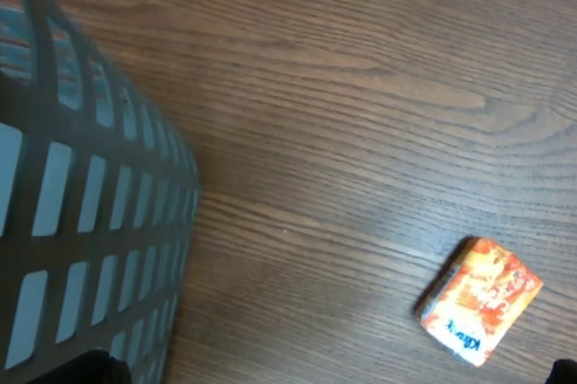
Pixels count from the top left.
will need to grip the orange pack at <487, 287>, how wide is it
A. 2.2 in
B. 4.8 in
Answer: A. 2.2 in
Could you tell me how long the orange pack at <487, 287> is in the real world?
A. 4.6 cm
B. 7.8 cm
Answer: B. 7.8 cm
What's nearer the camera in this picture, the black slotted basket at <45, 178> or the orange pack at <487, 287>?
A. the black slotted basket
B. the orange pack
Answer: A. the black slotted basket
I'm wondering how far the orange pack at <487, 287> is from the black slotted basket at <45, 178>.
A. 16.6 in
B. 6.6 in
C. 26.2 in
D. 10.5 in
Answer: D. 10.5 in
